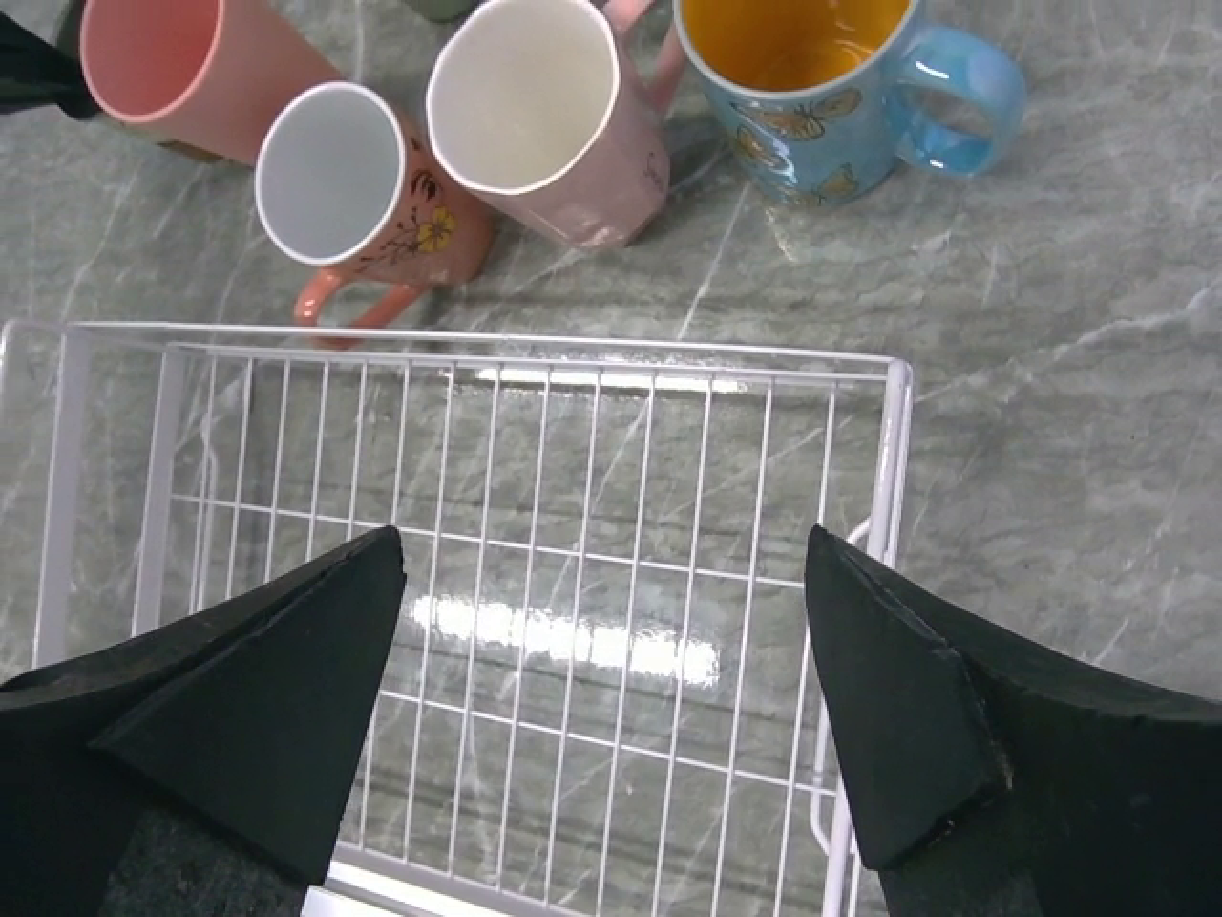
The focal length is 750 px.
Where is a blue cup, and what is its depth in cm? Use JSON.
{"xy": [816, 144], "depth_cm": 28.7}
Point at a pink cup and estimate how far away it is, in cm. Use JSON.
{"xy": [201, 75], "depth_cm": 32.3}
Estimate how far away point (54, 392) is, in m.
0.534
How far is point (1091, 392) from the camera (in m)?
0.321
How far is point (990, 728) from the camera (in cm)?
7.2
